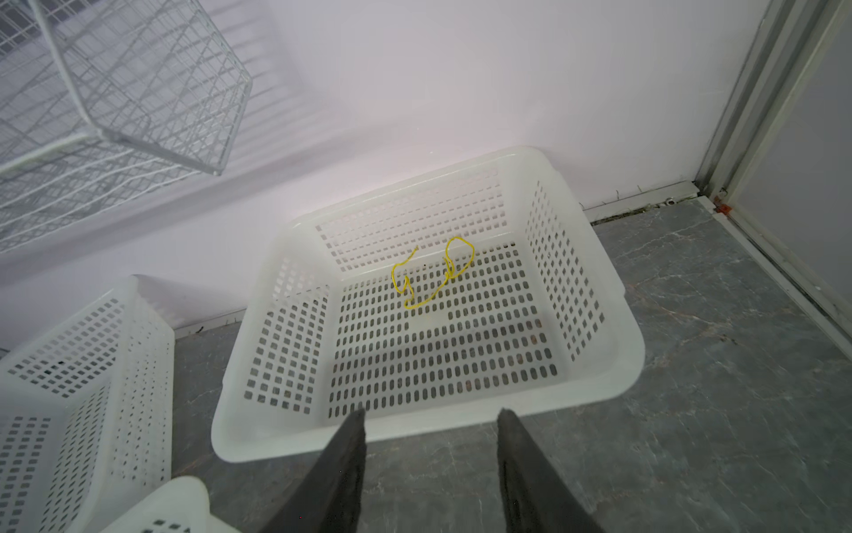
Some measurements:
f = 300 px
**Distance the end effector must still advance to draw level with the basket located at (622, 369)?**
Around 77 millimeters.

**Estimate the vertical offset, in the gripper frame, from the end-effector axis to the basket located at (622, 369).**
59 millimeters down.

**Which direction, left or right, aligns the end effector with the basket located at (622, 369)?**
Right.

